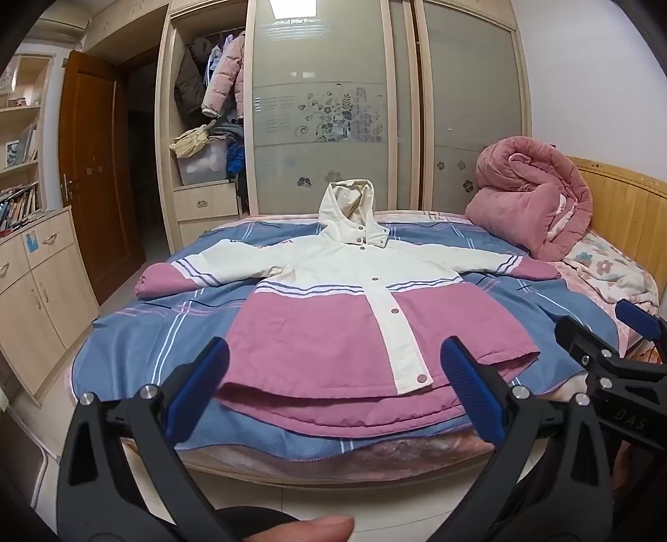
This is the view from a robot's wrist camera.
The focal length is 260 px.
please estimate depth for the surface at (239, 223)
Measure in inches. Around 45.2 in.
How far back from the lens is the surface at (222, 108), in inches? Around 47.6 in.
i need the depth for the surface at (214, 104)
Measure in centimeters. Around 110.4 cm.
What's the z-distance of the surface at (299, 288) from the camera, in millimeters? Around 590 mm.
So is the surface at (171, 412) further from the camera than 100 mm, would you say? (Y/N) N.
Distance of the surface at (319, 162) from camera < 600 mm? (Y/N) N.
